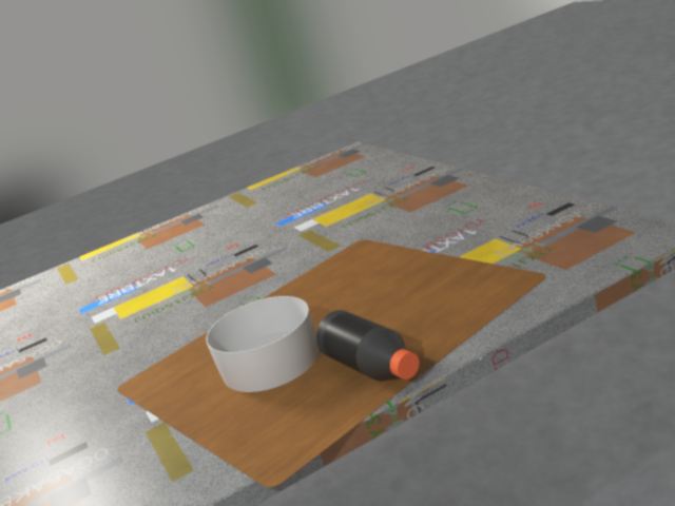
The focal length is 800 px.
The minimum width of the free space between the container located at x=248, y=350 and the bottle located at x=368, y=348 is 1.6cm.
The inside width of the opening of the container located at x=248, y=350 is 13.1cm.
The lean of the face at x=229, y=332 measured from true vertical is 2°.
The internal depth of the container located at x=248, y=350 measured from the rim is 5.2cm.
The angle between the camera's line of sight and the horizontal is 22°.
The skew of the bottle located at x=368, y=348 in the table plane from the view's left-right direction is 54°.
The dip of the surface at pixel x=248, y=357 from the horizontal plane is 89°.
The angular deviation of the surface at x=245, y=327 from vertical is 3°.
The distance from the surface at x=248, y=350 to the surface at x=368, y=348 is 15.0cm.
